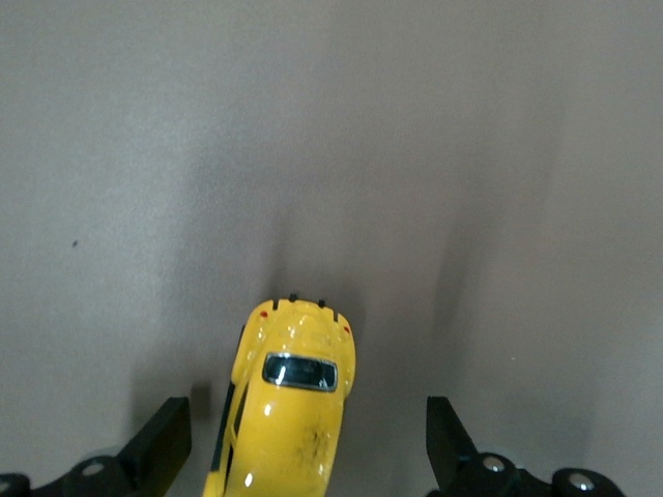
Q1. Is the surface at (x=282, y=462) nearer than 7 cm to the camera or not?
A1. no

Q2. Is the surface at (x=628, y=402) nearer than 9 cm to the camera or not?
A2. no

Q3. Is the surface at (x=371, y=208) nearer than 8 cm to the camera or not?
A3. no

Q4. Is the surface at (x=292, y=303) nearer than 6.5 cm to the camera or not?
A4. no

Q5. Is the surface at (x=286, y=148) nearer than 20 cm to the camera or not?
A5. yes

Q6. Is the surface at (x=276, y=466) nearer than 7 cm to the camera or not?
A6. no

